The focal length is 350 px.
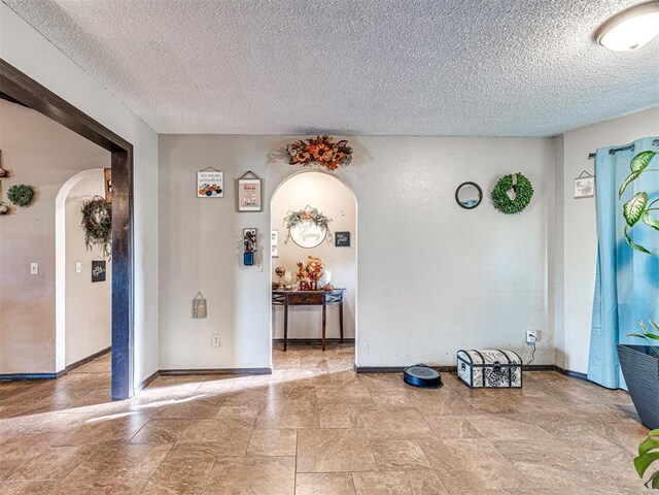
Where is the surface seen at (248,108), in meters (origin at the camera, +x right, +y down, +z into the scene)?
(-0.65, -1.11, 2.80)

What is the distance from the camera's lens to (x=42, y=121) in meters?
3.35

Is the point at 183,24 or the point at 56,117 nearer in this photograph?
the point at 183,24

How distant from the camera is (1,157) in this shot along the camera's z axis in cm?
333

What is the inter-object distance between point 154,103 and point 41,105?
2.90 feet

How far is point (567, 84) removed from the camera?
2.41m

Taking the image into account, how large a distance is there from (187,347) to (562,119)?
401cm

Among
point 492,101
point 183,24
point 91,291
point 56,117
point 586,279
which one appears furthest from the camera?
point 91,291

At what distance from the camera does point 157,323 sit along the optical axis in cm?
334

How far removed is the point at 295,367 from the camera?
12.0 feet

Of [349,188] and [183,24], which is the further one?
[349,188]

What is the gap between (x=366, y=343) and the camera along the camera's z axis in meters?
3.46

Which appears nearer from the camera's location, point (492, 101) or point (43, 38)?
point (43, 38)

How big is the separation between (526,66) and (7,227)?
179 inches

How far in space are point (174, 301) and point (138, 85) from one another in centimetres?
192

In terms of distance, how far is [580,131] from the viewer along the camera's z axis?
3.28m

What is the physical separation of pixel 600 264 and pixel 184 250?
149 inches

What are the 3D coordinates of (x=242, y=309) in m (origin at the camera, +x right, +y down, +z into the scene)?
(-0.85, 0.61, 3.41)

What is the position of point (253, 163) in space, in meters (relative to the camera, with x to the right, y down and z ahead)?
(-0.74, -0.82, 3.43)

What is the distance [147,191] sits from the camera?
10.4ft

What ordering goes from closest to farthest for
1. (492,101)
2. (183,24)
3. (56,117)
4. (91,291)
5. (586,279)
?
(183,24) → (56,117) → (492,101) → (586,279) → (91,291)

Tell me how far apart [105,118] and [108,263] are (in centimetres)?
232

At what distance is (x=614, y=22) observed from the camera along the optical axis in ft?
5.70
